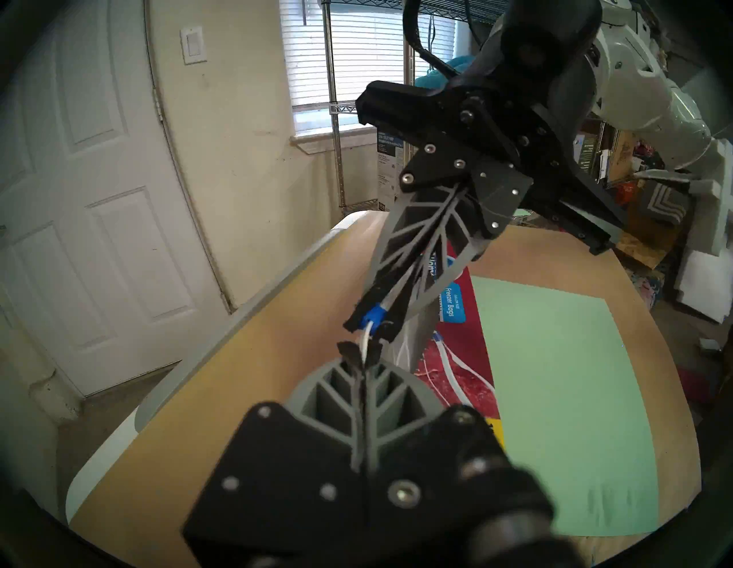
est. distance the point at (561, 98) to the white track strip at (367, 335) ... 14 cm
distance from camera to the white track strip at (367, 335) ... 12 cm
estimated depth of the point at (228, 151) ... 89 cm
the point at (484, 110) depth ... 11 cm
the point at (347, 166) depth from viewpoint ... 113 cm
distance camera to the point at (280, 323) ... 30 cm
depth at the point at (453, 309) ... 31 cm
